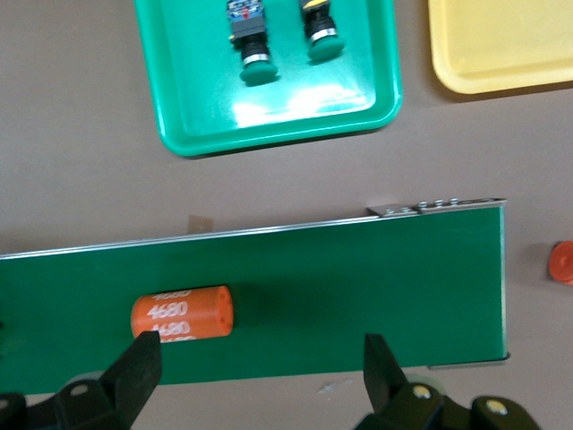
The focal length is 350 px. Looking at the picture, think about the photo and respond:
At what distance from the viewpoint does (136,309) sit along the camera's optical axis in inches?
12.46

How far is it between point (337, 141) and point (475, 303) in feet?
0.696

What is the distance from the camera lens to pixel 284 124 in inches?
14.60

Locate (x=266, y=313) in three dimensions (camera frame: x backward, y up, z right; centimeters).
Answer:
(-33.7, -9.4, -2.2)

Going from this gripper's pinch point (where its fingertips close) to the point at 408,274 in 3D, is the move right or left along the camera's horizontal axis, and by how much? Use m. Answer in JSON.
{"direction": "right", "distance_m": 0.123}

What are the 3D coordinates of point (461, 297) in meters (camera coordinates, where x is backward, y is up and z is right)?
(-0.327, -0.077, 0.164)

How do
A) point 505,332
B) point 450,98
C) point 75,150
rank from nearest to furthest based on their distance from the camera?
1. point 505,332
2. point 450,98
3. point 75,150

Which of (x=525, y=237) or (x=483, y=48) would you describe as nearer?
(x=483, y=48)

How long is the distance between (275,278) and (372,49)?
25.3 cm

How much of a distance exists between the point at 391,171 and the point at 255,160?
15.0cm

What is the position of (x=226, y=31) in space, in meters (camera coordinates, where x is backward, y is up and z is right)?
(-0.366, 0.196, -0.066)

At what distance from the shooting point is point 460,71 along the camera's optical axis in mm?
355

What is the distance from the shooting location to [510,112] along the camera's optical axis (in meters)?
0.361

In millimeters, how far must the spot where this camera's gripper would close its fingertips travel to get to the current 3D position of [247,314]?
181

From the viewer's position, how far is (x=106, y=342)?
353 millimetres

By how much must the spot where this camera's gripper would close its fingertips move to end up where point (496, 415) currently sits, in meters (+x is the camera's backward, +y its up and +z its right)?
(0.072, 0.006, 0.067)

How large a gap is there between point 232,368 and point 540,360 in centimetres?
35.6

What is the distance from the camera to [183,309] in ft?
1.000

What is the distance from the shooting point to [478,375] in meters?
0.410

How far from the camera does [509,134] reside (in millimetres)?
365

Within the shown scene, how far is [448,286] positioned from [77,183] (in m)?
0.417

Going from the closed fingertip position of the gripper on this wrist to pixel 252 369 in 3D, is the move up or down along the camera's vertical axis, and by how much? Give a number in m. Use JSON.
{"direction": "down", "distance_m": 0.094}

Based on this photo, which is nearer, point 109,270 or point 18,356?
point 109,270

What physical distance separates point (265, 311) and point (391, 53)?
0.281 meters

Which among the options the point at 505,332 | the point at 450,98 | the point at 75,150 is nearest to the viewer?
the point at 505,332

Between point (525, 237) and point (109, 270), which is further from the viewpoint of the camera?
point (525, 237)

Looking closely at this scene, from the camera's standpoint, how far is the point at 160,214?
401 millimetres
